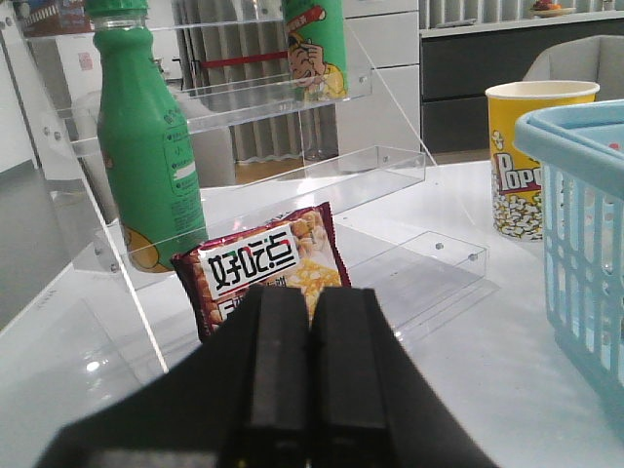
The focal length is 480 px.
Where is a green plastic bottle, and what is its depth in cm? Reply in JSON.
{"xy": [143, 138], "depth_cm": 34.3}
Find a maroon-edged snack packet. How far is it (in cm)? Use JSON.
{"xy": [291, 253], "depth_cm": 38.6}
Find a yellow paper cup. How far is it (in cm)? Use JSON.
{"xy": [517, 173], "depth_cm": 56.4}
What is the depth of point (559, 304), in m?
0.391
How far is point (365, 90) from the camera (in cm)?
57.0
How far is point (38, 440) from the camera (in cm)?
36.1
